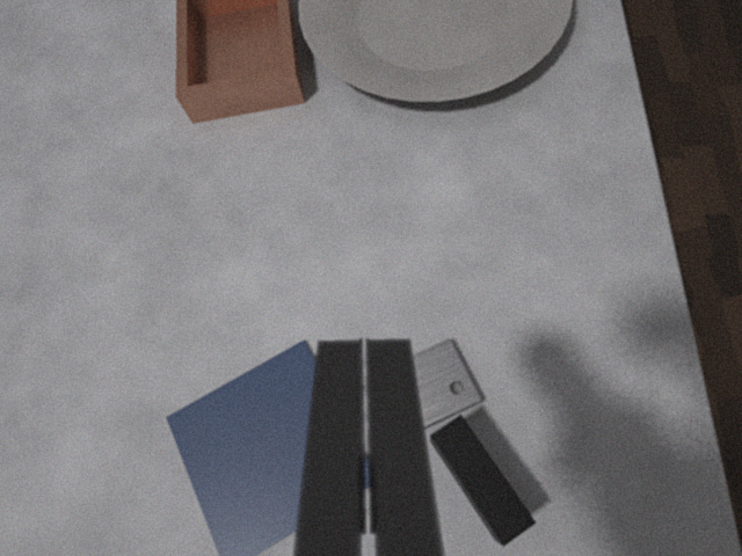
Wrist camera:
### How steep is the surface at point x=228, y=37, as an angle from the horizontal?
0 deg

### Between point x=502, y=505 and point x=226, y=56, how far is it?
40 cm

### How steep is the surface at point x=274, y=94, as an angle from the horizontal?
90 deg

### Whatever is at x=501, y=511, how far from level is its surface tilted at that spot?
0 deg

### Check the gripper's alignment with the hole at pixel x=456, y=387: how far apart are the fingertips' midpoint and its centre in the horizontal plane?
5 cm

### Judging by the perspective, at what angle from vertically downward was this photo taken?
23 deg

